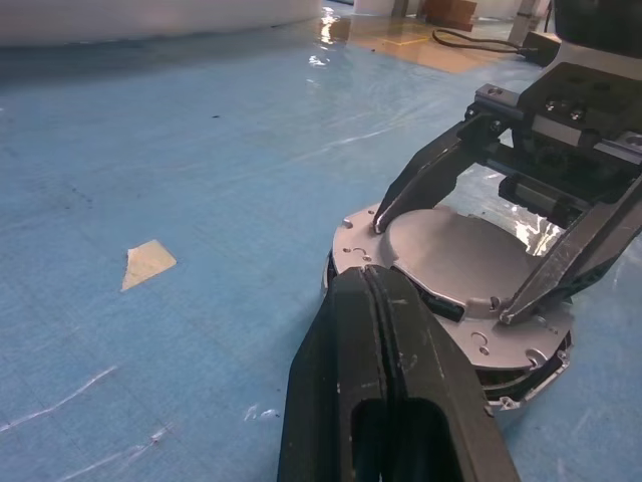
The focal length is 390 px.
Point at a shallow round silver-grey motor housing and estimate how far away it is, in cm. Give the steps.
Position in the image: (466, 266)
Edges: (354, 214), (566, 367)
Size in pixels = √((566 - 354)² + (367 - 214)²) = 261 px
True size ≈ 9.2 cm
Depth = focal length × true size / size in pixels = 390 × 9.2 / 261 = 13.7 cm
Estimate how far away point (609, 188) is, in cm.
15.0
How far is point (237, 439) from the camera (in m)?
0.129
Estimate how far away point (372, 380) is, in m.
0.061
